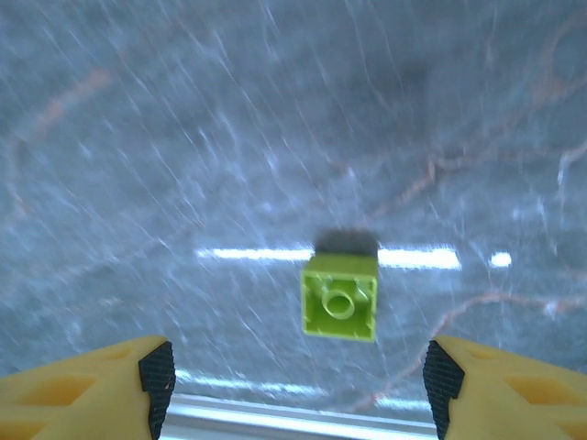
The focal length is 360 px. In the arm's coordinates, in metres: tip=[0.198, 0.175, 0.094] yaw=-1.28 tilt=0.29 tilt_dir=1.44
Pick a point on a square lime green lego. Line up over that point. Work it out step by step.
Square lime green lego: at (339, 283)
Going straight down, the gripper lands at: (344, 238)
Error right in the picture ≈ 0.001 m
Error up in the picture ≈ -0.013 m
Picture right, in the arm's axes = (cos(yaw), sin(yaw)) = (cos(-1.28), sin(-1.28)) = (0.287, -0.958)
Picture up, in the arm's axes = (-sin(yaw), cos(yaw)) = (0.958, 0.287)
Move = error right × picture right + error up × picture up = 0.001 × (0.287, -0.958) + (-0.013) × (0.958, 0.287) = (-0.012, -0.005) m
Goal = tip + move = (0.198, 0.175) + (-0.012, -0.005) = (0.186, 0.170) m
Length of the move = √((-0.012)² + (-0.005)²) = 0.013 m
Lined up before moving (within 0.02 m)? 0.013 < 0.02, so yes
